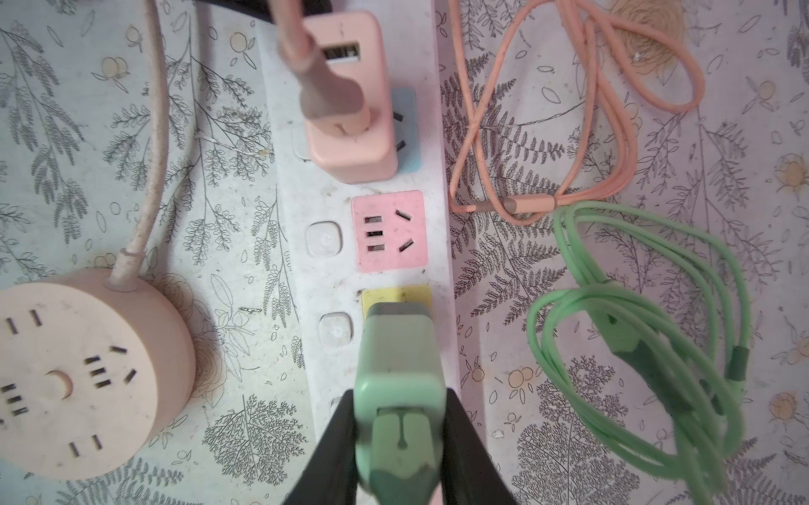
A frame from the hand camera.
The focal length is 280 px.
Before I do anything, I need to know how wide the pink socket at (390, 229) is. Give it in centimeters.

Approx. 3.3cm.

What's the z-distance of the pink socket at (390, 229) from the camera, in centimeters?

Approx. 13.4cm.

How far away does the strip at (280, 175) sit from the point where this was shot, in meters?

Approx. 0.130m.

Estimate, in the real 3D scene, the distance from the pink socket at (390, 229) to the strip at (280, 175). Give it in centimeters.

Approx. 5.5cm.

